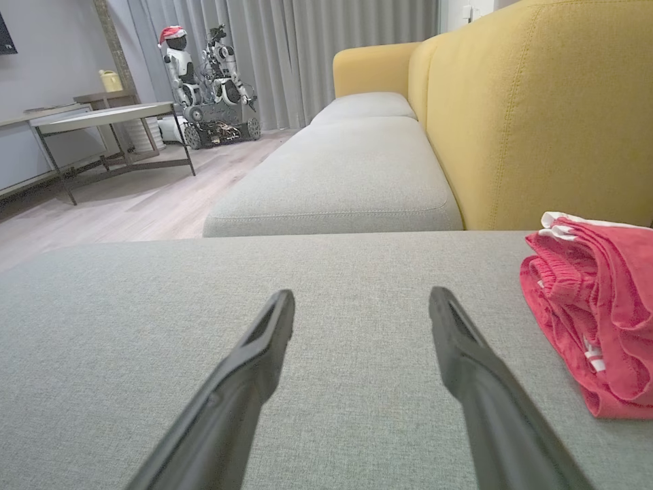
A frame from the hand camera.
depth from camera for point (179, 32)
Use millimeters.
3412 millimeters
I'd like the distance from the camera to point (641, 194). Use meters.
0.511 meters
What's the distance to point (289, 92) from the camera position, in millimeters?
3763 millimeters
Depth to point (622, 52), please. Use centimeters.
43.6 centimeters
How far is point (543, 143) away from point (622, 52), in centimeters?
14.8 centimeters
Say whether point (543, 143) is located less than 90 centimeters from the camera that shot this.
yes
